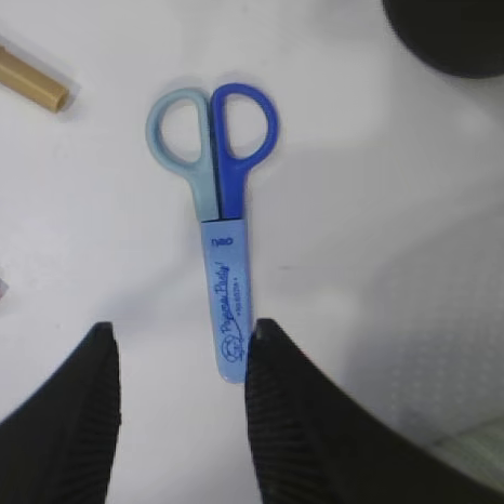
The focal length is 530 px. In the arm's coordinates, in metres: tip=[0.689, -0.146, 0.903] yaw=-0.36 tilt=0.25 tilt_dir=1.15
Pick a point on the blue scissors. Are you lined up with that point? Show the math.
Blue scissors: at (219, 227)
Spot straight below the gripper: (172, 242)
Error right in the picture ≈ 0.019 m
Error up in the picture ≈ 0.007 m
Picture right, in the arm's axes = (cos(yaw), sin(yaw)) = (cos(-0.36), sin(-0.36)) = (0.936, -0.352)
Picture up, in the arm's axes = (-sin(yaw), cos(yaw)) = (0.352, 0.936)
Move = error right × picture right + error up × picture up = 0.019 × (0.936, -0.352) + 0.007 × (0.352, 0.936) = (0.020, 0.000) m
Goal = tip + move = (0.689, -0.146) + (0.020, 0.000) = (0.709, -0.146) m
Distance to move = √(0.020² + 0.000²) = 0.02000 m
Lined up (within 0.02 m)? 0.02000 ≥ 0.02, so no
